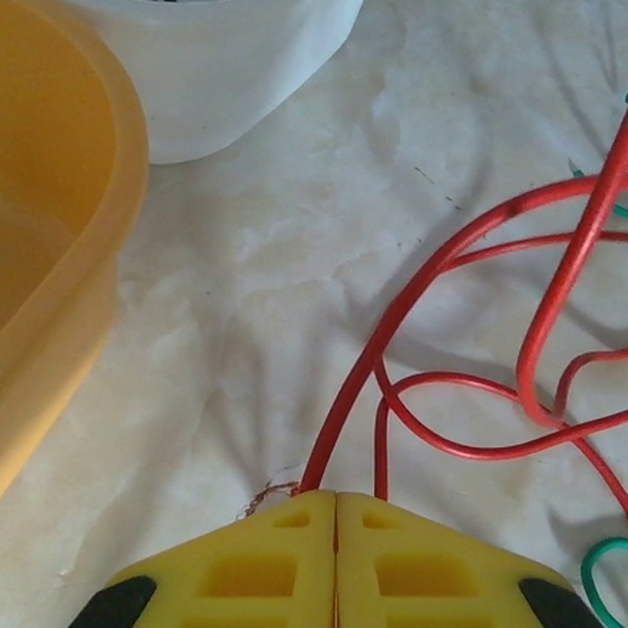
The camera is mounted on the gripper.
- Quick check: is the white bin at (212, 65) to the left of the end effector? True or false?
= true
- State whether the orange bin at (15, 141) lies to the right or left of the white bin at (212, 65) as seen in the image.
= left
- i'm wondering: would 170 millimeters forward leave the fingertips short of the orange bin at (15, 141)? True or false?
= false
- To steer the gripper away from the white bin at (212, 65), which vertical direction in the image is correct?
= down
